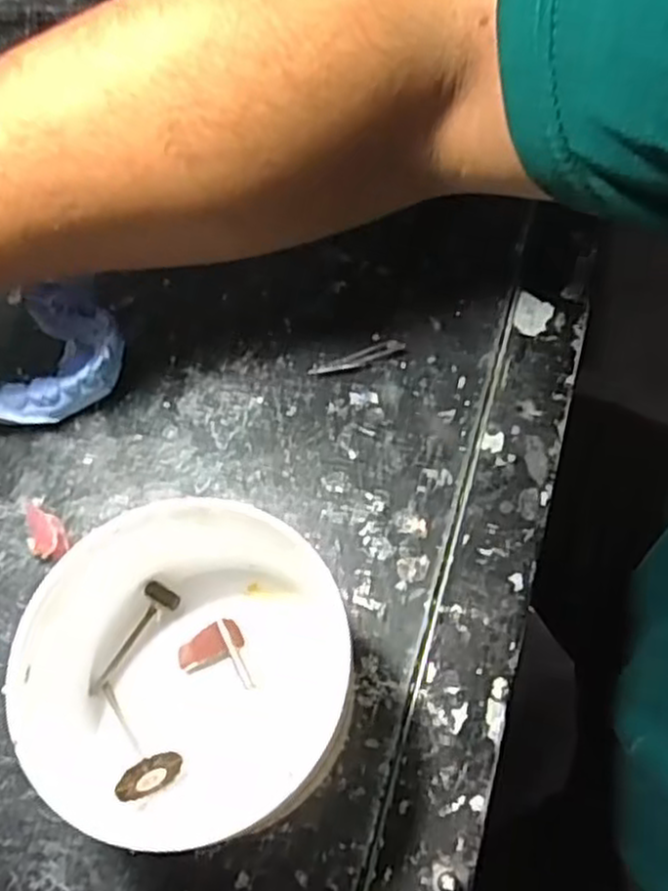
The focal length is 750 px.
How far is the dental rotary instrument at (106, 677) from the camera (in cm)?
25.9
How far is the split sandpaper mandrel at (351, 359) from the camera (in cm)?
31.6
